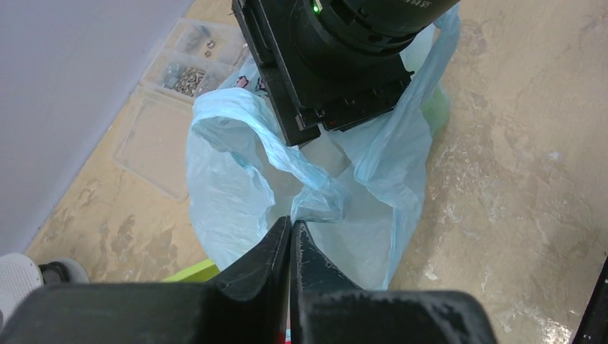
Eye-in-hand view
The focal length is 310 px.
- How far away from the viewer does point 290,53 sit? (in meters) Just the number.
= 0.167
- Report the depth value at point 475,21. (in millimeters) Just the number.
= 370
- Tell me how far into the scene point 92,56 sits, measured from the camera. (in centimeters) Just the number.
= 53.6
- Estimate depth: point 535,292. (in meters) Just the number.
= 0.264
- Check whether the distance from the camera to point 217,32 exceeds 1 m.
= No
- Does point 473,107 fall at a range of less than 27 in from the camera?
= Yes
